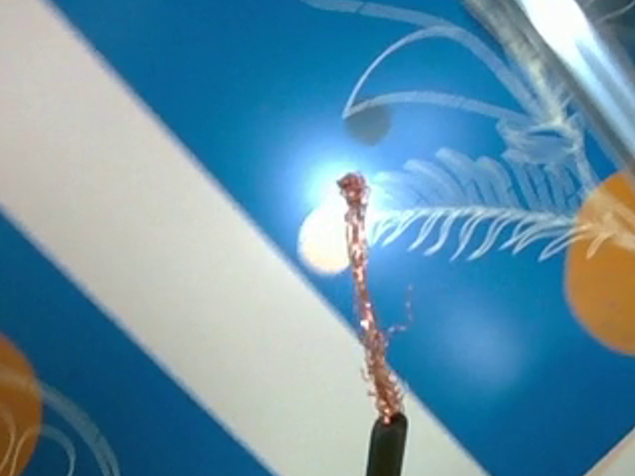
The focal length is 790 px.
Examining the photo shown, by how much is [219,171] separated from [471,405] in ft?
0.92

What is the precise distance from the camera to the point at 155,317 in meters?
0.60

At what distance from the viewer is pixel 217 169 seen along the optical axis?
59.3cm

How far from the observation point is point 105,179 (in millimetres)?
584

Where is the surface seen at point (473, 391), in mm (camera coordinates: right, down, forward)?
(130, 127, 641)

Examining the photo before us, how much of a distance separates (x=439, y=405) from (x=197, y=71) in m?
0.32

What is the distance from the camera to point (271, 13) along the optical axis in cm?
58.7

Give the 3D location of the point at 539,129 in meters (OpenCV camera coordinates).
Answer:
(0.178, -0.086, 0.624)

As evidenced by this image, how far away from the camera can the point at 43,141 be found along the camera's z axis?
576mm

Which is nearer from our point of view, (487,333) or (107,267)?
(107,267)

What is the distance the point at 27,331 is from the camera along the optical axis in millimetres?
587

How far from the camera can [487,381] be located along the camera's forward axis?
642 mm

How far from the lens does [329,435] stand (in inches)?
24.70

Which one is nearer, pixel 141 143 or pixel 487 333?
pixel 141 143

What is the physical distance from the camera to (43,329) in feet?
1.93

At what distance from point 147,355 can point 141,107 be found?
0.603ft

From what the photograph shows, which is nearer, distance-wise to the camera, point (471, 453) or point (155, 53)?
point (155, 53)

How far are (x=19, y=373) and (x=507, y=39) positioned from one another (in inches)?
17.64

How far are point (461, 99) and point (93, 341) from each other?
1.100 feet

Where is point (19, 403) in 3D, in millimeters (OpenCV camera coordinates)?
(-221, 124, 591)

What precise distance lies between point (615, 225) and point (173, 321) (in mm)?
367
